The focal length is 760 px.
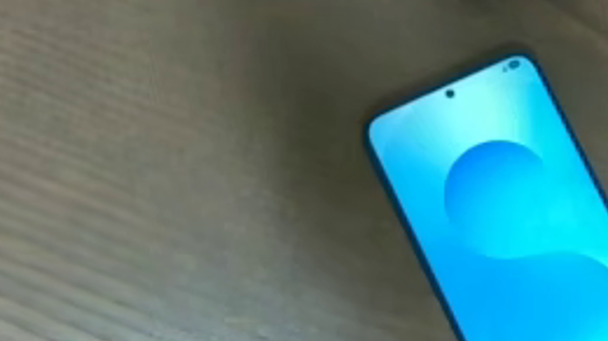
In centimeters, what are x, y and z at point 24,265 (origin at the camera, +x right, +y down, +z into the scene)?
(-9.5, 3.3, 29.1)

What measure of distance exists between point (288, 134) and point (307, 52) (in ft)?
0.109

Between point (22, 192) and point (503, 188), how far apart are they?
0.174 metres

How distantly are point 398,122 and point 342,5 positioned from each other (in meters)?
0.054

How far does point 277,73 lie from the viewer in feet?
0.982

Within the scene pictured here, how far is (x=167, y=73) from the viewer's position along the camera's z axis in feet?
0.987

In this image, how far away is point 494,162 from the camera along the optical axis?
28.1cm

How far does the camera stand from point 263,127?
0.296 meters

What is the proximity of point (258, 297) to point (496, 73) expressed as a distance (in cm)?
12.3

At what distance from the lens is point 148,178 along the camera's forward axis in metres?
0.294

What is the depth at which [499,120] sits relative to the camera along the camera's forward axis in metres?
0.283

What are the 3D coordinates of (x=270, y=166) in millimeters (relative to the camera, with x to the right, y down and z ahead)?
(-11, -1, 294)

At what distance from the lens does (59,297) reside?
28.9cm

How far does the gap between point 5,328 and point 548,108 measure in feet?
0.688

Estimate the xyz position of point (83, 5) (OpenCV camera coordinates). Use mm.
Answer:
(-81, -62, 306)

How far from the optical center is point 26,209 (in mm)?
294

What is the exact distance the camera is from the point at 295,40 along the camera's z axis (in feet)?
0.989
